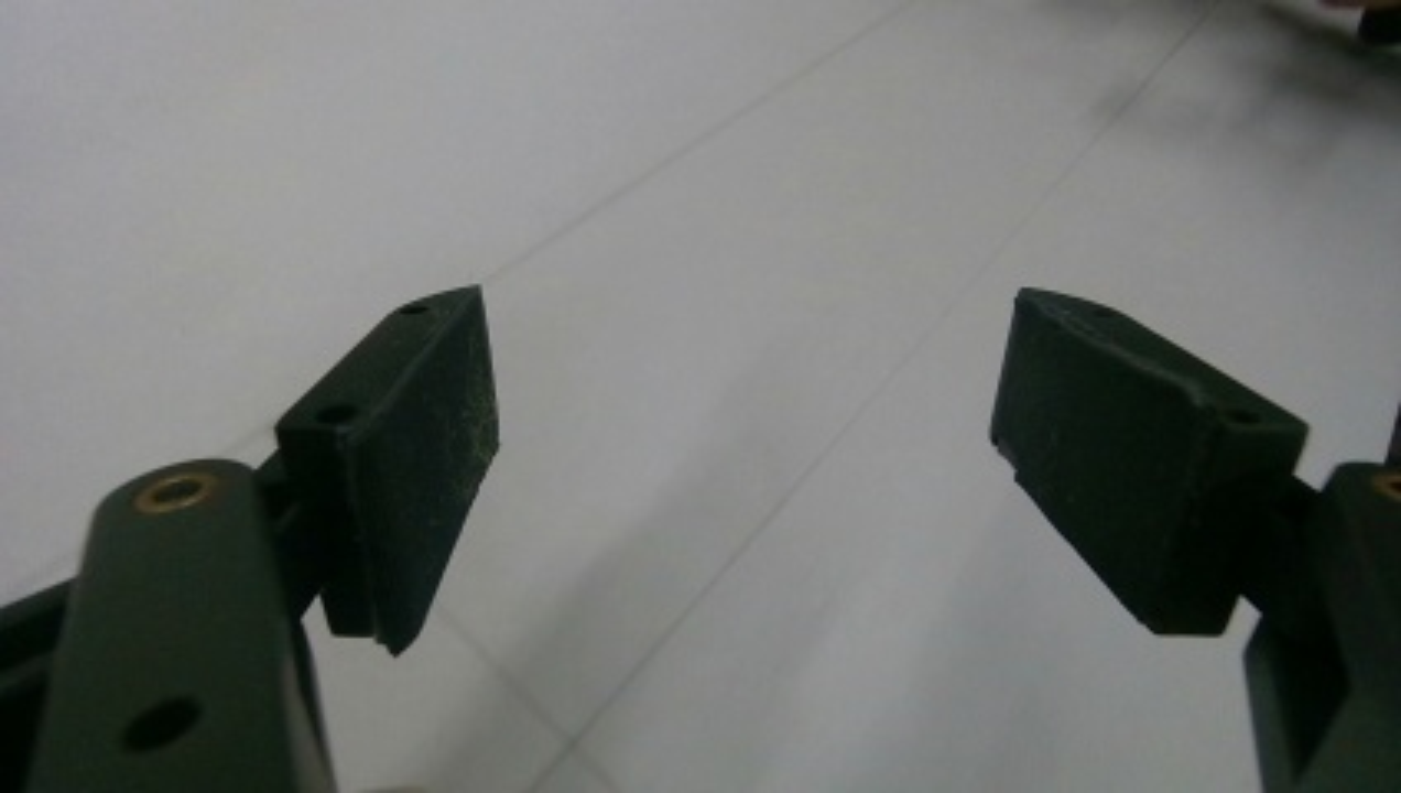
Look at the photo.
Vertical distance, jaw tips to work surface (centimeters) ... 5.3
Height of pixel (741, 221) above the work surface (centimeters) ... 0.0
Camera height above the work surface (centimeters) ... 13.8
